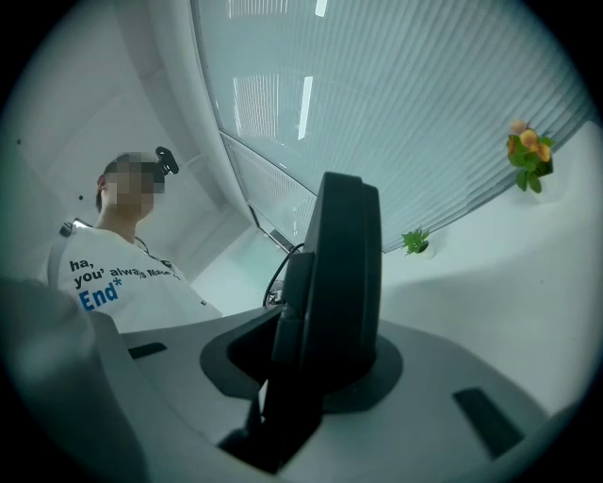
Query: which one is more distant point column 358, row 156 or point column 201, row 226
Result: Point column 201, row 226
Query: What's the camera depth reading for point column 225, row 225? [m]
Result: 2.65 m
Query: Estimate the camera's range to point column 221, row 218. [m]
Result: 2.69 m
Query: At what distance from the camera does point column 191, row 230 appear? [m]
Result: 2.43 m
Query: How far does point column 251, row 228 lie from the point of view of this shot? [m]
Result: 2.67 m
